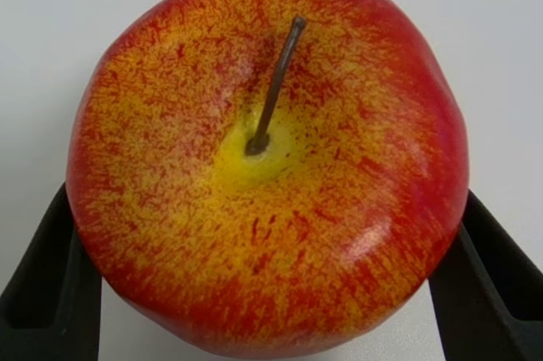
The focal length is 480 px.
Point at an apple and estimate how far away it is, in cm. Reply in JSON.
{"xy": [268, 232], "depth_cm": 7.3}
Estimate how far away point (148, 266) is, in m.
0.076
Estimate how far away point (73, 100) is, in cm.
17.5
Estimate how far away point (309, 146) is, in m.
0.078
